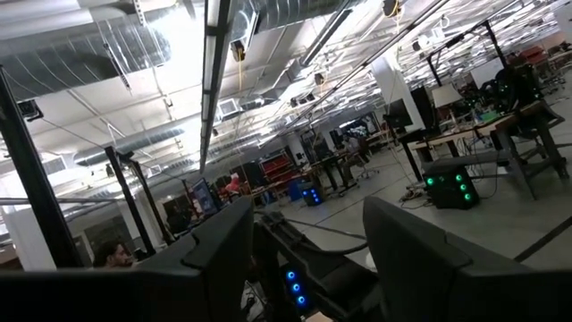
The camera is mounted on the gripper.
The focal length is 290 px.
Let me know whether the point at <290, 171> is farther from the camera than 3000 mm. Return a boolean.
True

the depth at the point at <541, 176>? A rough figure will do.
The depth is 313 cm.

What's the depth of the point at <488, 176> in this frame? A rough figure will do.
Depth: 340 cm.

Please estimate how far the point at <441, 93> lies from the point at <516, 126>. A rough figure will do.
It comes to 83 cm.

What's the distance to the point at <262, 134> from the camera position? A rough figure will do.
Maybe 572 cm.

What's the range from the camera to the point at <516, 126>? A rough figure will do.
It's roughly 308 cm from the lens.

